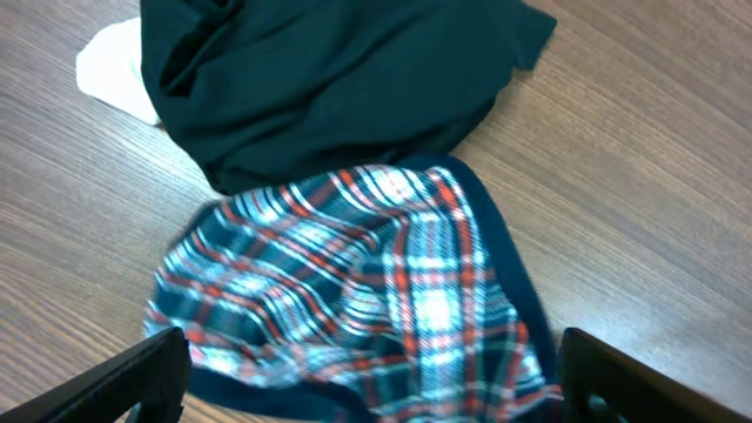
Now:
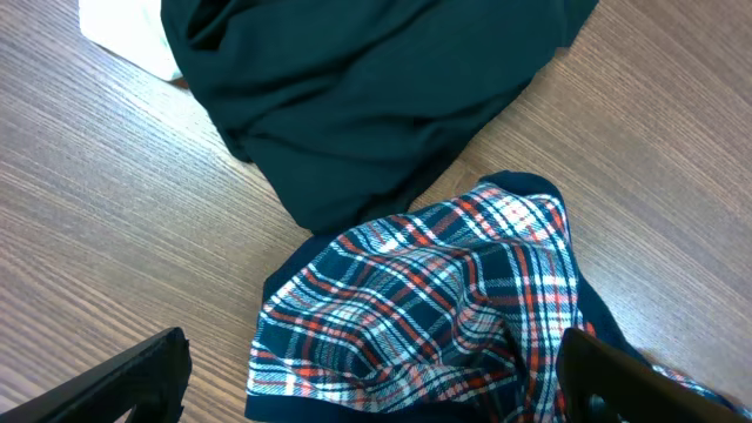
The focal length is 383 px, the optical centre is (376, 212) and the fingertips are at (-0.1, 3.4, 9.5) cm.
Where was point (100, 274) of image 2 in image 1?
[93, 305]
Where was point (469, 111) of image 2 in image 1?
[428, 135]
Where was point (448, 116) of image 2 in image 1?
[404, 142]
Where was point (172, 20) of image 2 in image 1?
[148, 71]
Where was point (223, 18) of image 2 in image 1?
[193, 66]
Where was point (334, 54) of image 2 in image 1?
[295, 91]
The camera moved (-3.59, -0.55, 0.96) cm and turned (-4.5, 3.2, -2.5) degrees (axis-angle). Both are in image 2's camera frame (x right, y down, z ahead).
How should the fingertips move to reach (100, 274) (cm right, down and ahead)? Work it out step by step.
In image 1: (93, 305)
Lens distortion: small
Without the rotation = (93, 305) rotated by (4.5, -3.2, 2.5) degrees = (60, 264)
Shift in x = 60 − 100 = -40 px
Pixels from centre = 60 − 376 = -316 px
Depth = (focal length × move right − pixels from centre × move ahead) ÷ shift = (383 × (-3.59) − (-316) × 0.96) ÷ (-40) = (-1374.97 − (-303.36)) ÷ (-40) = -1071.61 ÷ (-40) = 26.8 cm
Right of the camera ≈ -19.6 cm
Down from the camera ≈ 4.4 cm
From the fingertips = (right, down, depth) − fingertips = (-19.6, 4.4, 26.8) − (-0.1, 3.4, 9.5) = (-19.5, 1.0, 17.3) cm
Would the fingertips close on that exact spot? no
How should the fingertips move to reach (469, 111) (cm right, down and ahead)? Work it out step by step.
In image 1: (428, 135)
Lens distortion: small
Without the rotation = (428, 135) rotated by (4.5, -3.2, 2.5) degrees = (411, 106)
Shift in x = 411 − 469 = -58 px
Pixels from centre = 411 − 376 = 35 px
Depth = (focal length × move right − pixels from centre × move ahead) ÷ shift = (383 × (-3.59) − 35 × 0.96) ÷ (-58) = (-1374.97 − 33.6) ÷ (-58) = -1408.57 ÷ (-58) = 24.3 cm
Right of the camera = (x − centre x) × depth ÷ focal length = (469 − 376) × 24.3 ÷ 383 = 5.9 cm
Down from the camera = (y − centre y) × depth ÷ focal length = (111 − 212) × 24.3 ÷ 383 = -6.4 cm
From the fingertips = (right, down, depth) − fingertips = (5.9, -6.4, 24.3) − (-0.1, 3.4, 9.5) = (6.0, -9.8, 14.8) cm
Would the fingertips close on that exact spot? no
